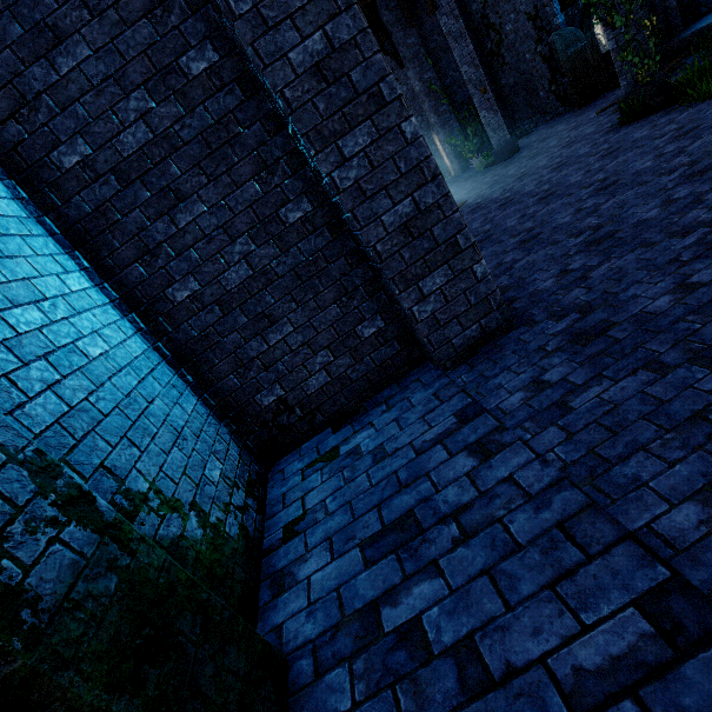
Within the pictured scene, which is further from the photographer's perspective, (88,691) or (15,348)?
(15,348)

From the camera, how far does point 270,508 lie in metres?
4.10

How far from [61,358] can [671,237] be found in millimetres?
5782

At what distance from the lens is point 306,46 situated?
10.5 ft

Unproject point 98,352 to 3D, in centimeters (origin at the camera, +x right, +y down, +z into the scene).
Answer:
(-220, -3, 316)

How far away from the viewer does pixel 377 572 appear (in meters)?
2.68

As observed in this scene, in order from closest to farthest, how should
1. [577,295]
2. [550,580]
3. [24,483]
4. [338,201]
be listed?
[24,483]
[550,580]
[338,201]
[577,295]

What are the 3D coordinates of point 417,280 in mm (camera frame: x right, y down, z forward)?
(641, -792, 3979)

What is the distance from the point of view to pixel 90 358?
3.02 meters

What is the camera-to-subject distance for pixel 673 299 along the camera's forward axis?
10.7 feet

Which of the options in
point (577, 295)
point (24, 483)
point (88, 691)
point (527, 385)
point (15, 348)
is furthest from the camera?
point (577, 295)

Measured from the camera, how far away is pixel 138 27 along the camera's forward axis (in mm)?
3358

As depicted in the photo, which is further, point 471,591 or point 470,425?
point 470,425

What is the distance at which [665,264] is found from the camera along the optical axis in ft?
12.2

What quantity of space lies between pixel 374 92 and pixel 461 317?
2.32m

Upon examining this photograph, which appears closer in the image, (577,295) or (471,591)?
(471,591)

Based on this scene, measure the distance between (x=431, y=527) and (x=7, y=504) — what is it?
243cm

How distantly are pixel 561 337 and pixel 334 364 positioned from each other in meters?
2.46

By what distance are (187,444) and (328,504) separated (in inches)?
57.5

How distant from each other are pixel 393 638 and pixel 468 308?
3097 mm

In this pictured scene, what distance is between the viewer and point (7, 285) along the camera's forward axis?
2.69 metres

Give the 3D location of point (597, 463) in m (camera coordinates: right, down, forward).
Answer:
(1.54, 0.68, 2.43)

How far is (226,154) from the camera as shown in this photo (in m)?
3.77
